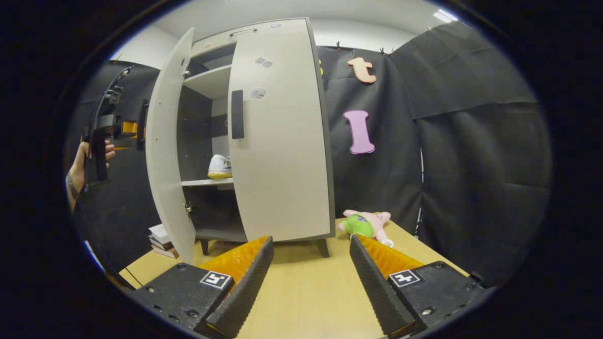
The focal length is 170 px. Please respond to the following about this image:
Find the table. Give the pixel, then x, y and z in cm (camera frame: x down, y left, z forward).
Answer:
[306, 298], at (36.4, -0.8, 28.5)

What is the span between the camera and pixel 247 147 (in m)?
0.397

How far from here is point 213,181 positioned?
45.2 centimetres

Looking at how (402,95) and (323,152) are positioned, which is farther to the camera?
(402,95)

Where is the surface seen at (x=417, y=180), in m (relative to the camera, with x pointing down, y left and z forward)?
(0.083, -0.798, 0.919)

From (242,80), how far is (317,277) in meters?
0.668

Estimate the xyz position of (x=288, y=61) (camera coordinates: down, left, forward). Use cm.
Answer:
(-37.1, 4.3, 39.0)

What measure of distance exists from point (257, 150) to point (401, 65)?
4.159ft

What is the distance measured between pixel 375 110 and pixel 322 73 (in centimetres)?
43.8

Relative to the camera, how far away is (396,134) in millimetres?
902

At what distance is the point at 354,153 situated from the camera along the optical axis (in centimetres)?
90.7

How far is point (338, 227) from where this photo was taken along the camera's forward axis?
2.186 ft

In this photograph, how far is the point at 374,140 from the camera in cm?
90.9

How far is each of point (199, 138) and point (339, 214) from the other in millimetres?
881

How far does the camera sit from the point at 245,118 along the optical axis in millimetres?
387

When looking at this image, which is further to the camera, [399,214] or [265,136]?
[399,214]

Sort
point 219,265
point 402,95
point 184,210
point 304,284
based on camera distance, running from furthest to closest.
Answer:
point 402,95 > point 184,210 > point 304,284 > point 219,265

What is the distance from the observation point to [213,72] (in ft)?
1.398
